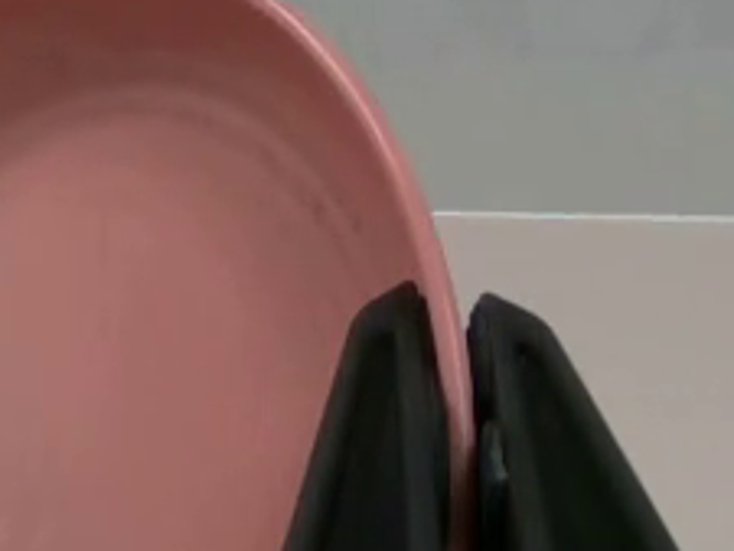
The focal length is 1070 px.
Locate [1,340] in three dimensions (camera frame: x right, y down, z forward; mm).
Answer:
(-60, 11, 173)

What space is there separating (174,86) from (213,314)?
0.034 metres

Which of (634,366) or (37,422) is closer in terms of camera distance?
(37,422)

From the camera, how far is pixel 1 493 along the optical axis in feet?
0.550

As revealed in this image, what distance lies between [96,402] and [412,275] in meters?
0.066

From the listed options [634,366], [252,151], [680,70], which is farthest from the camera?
[680,70]

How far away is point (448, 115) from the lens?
0.883 metres

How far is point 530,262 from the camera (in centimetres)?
79.6

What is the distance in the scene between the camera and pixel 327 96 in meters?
0.131

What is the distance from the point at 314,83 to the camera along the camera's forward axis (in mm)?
132

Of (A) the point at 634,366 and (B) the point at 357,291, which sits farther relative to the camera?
(A) the point at 634,366

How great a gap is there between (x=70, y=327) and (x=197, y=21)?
0.169 ft

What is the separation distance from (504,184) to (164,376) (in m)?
0.754

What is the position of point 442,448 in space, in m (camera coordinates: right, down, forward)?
(0.007, 0.017, 0.101)

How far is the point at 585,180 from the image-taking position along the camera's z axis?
85.7 centimetres

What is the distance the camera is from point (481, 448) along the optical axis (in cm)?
10.0

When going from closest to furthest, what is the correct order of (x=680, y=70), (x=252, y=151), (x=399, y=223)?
(x=399, y=223), (x=252, y=151), (x=680, y=70)

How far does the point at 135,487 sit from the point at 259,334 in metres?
0.031

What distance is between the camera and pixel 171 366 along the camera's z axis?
15.5 centimetres

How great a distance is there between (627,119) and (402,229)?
2.413ft

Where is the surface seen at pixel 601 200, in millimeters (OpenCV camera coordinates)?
(187, -58, 860)

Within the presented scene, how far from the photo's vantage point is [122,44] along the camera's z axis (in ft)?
0.523

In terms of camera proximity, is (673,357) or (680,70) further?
(680,70)
